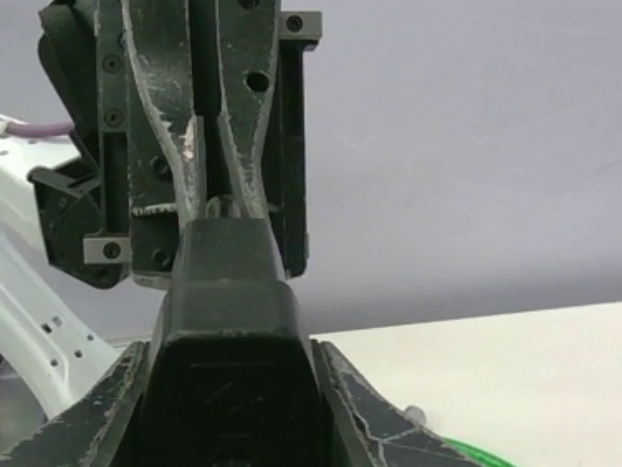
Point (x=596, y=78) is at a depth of 72.1 cm.
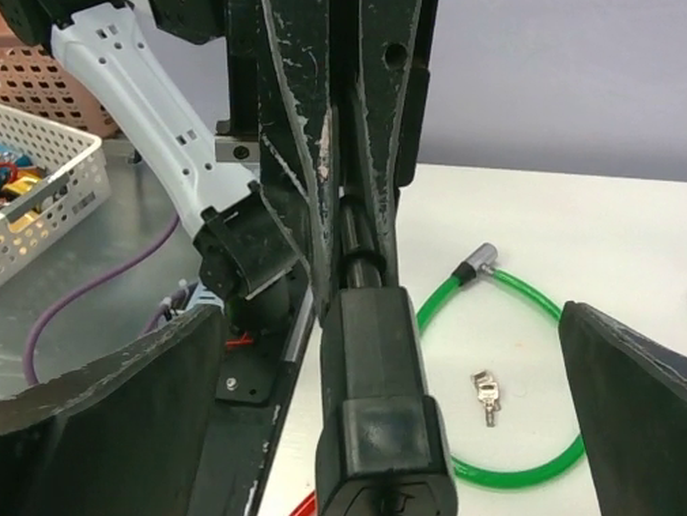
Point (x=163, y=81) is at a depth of 49.4 cm.
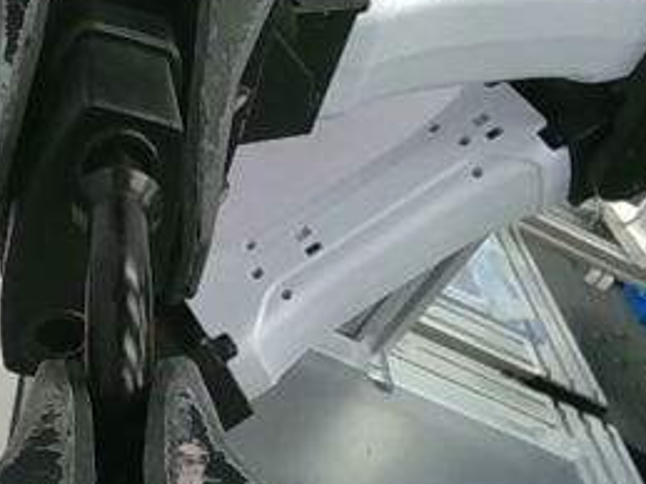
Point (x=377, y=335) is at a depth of 92.0 cm.
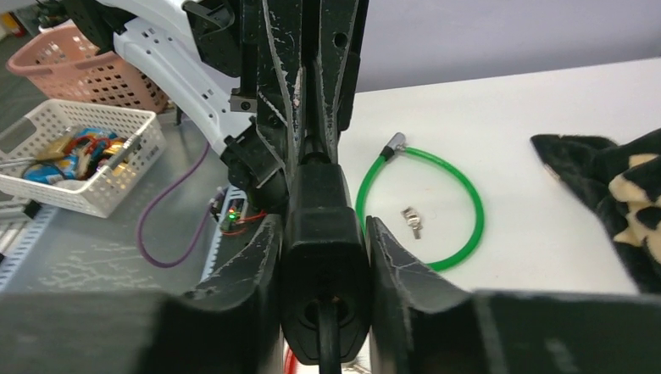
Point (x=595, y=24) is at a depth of 67.6 cm.
